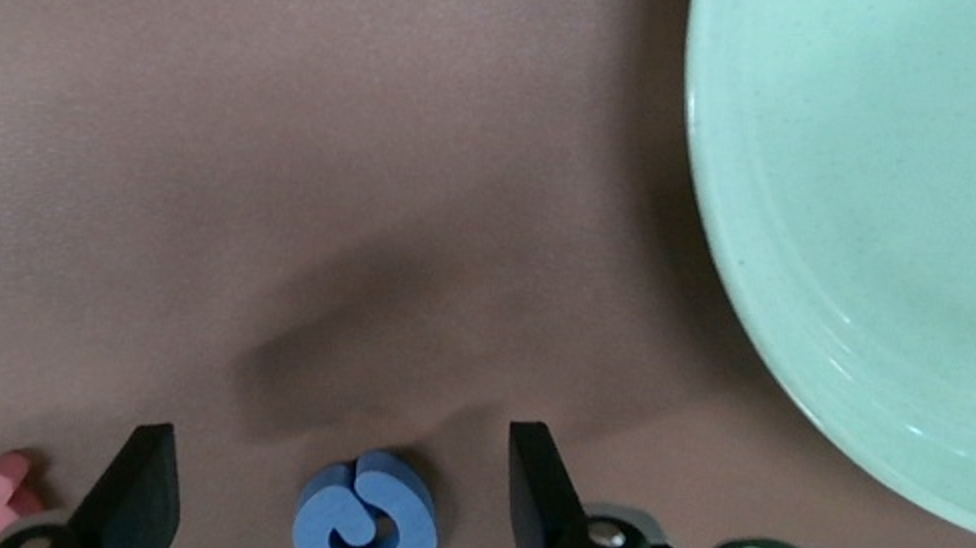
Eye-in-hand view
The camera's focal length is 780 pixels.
the green plate at (857, 67) lateral side: Right
up-down alignment to the green plate at (857, 67), tool frame: Up: 81 mm
distance camera to the green plate at (857, 67): 152 mm
